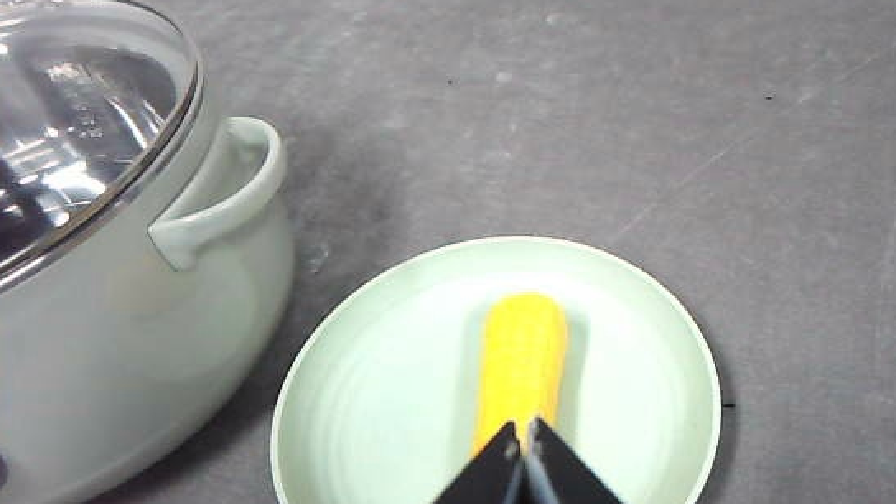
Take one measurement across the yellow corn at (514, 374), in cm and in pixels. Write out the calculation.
Actual size ≈ 3.6 cm
Opposite edges: (482, 371), (560, 379)
Size in pixels = √((560 − 482)² + (379 − 371)²) = 78 px
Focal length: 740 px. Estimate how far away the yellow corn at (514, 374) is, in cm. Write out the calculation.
Distance from the camera = focal length × actual size ÷ size in pixels = 740 × 3.6 ÷ 78 = 34.2 cm
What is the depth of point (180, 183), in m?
0.294
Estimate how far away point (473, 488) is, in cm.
10.1
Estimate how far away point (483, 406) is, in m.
0.314
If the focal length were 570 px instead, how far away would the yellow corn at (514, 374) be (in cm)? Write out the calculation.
Distance from the camera = focal length × actual size ÷ size in pixels = 570 × 3.6 ÷ 78 = 26.3 cm
